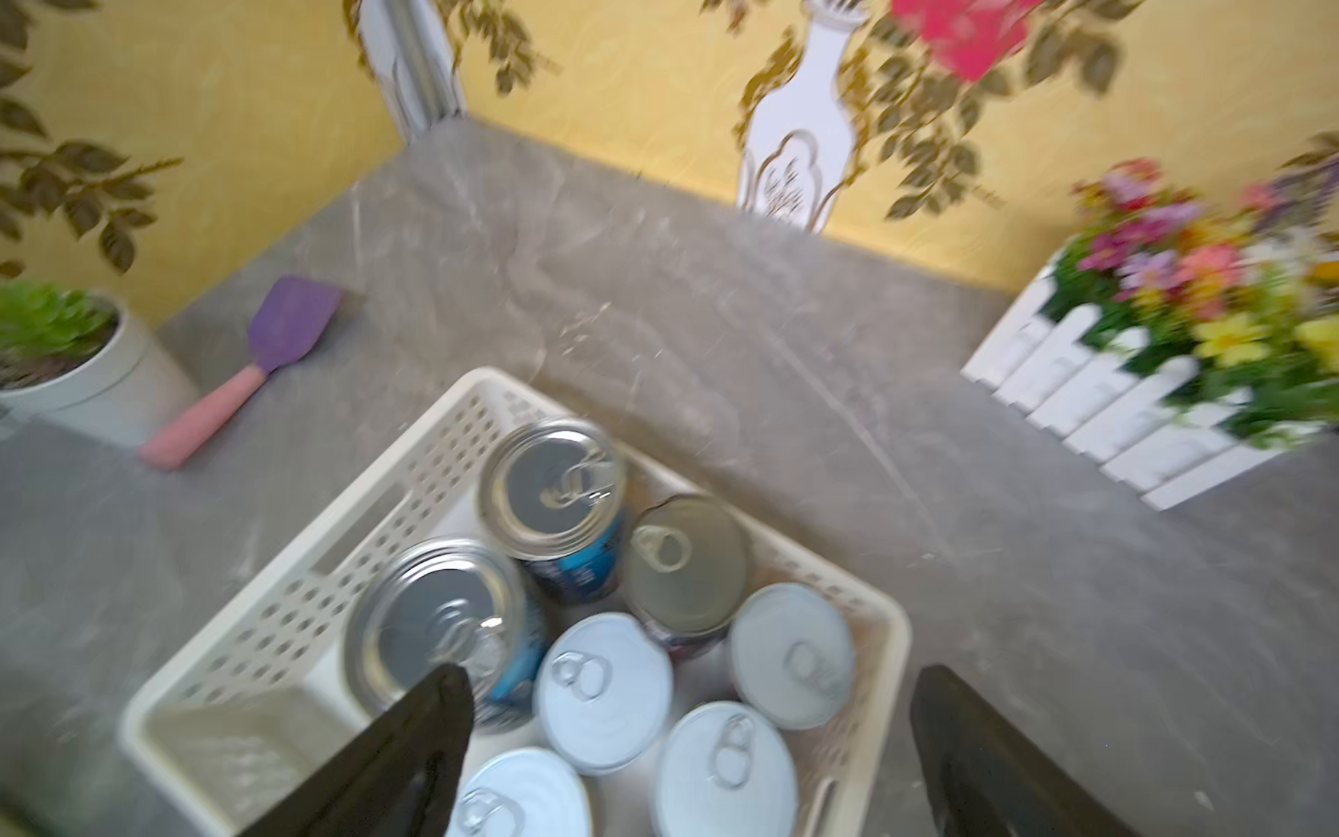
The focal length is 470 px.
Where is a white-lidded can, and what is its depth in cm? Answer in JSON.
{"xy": [607, 675], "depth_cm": 26.7}
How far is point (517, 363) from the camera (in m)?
0.455
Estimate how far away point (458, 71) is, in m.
0.659
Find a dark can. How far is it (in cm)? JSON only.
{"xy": [555, 469], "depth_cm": 27.7}
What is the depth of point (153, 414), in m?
0.384
